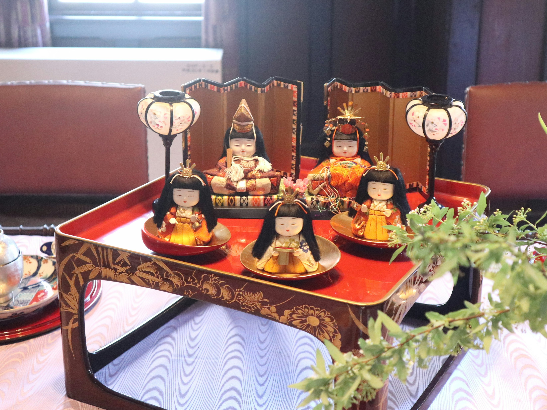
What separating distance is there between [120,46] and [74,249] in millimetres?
2068

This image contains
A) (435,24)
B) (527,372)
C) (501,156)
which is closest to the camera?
(527,372)

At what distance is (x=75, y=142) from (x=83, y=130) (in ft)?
0.13

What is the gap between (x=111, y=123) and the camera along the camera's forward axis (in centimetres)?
155

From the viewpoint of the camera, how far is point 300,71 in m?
2.70

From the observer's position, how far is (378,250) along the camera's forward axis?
0.93 meters

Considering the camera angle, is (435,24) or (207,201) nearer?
(207,201)

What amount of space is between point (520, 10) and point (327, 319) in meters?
1.92

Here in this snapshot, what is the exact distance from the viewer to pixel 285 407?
2.70ft

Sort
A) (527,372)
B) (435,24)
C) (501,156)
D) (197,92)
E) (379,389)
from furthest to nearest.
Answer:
(435,24) → (501,156) → (197,92) → (527,372) → (379,389)

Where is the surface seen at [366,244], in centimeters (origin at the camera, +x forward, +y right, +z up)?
(91, 14, -6)

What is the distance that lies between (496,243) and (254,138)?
0.80 metres

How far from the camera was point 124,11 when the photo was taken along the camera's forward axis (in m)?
2.76

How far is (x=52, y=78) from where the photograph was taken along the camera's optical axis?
238cm

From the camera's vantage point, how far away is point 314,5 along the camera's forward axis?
260cm

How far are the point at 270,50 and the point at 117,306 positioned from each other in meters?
1.89

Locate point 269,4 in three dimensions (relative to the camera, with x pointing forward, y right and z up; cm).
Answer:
(261, -2, 88)

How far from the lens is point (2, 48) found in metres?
2.54

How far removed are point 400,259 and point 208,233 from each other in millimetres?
289

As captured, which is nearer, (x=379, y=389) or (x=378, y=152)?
(x=379, y=389)

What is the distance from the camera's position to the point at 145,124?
3.40ft

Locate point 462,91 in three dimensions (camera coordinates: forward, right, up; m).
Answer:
(2.36, 0.75, 0.45)

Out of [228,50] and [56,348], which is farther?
[228,50]
